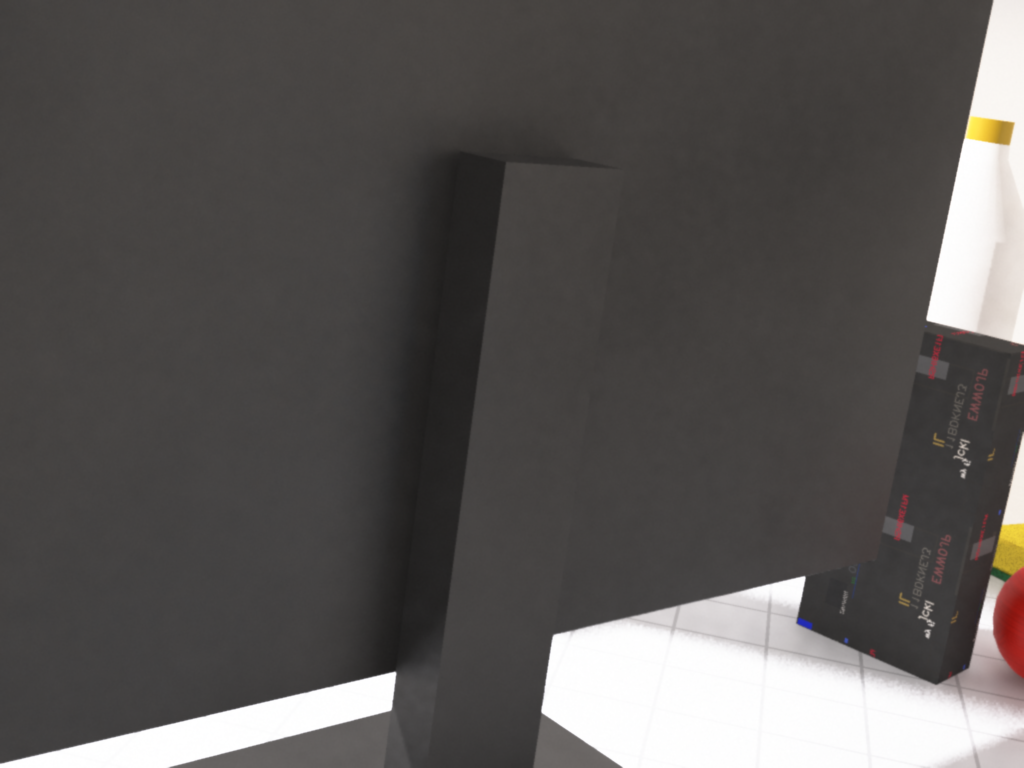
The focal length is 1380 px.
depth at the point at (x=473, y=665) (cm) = 51.0
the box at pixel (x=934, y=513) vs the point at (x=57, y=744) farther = box at pixel (x=934, y=513)
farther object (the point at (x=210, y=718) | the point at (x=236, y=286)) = point at (x=210, y=718)
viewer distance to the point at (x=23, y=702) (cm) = 42.5
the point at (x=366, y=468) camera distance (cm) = 48.7
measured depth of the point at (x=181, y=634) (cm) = 45.5
